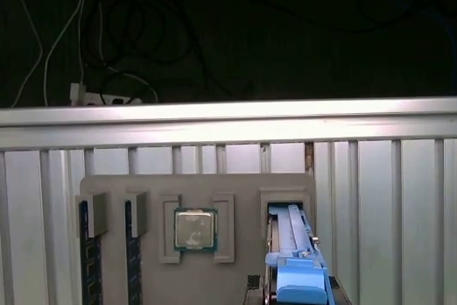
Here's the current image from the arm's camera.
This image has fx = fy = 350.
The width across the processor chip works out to 3.4 cm.
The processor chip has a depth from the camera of 29.4 cm.
